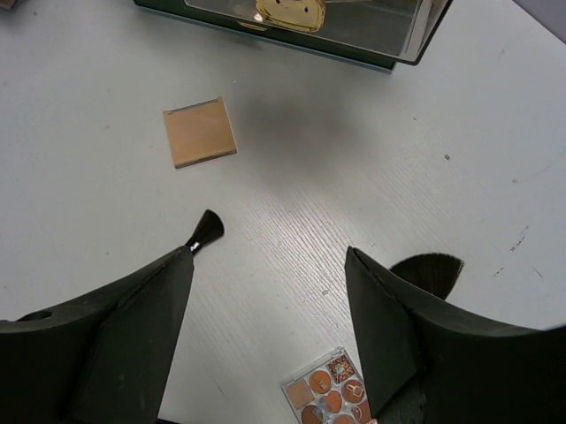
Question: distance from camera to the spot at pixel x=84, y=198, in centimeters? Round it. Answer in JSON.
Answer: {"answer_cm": 36}

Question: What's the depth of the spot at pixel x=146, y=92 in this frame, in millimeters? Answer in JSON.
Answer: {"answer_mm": 399}

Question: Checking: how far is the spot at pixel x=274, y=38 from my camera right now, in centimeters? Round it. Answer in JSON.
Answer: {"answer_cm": 41}

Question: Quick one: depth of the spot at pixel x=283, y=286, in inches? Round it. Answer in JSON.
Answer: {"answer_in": 13}

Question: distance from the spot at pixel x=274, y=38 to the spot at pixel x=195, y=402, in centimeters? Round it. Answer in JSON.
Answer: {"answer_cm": 40}

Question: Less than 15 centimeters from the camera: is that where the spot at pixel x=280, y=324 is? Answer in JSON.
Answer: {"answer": false}

